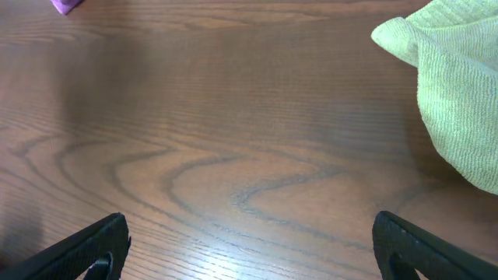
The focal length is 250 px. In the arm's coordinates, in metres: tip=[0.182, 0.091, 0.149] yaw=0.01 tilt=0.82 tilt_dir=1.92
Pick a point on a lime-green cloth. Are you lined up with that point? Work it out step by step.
Lime-green cloth: at (455, 64)
Where the gripper would land, going straight down: (304, 228)
Offset right in the picture ≈ 0.125 m
Offset up in the picture ≈ 0.115 m
Picture right, in the arm's axes = (cos(yaw), sin(yaw)) = (cos(0.01), sin(0.01)) = (1.000, 0.010)
Picture up, in the arm's axes = (-sin(yaw), cos(yaw)) = (-0.010, 1.000)
Move = offset right × picture right + offset up × picture up = 0.125 × (1.000, 0.010) + 0.115 × (-0.010, 1.000) = (0.124, 0.116) m
Goal = tip + move = (0.182, 0.091) + (0.124, 0.116) = (0.306, 0.207) m
Length of the move = √(0.124² + 0.116²) = 0.170 m
Lined up (within 0.02 m)? 0.170 ≥ 0.02, so no
